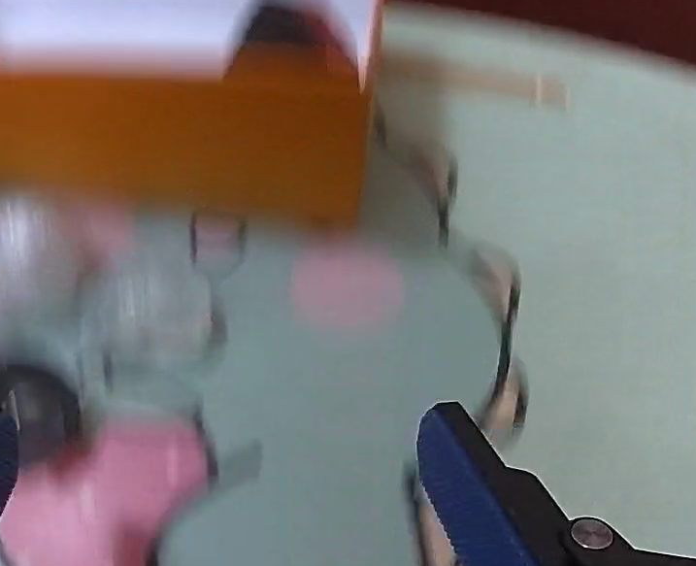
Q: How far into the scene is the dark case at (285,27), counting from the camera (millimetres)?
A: 201
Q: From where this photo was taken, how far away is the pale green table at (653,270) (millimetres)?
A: 206
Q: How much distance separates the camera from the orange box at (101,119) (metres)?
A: 0.154
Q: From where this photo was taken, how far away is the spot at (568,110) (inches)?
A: 10.1
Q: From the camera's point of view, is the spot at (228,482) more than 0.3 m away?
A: No
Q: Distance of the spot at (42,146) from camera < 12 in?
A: Yes
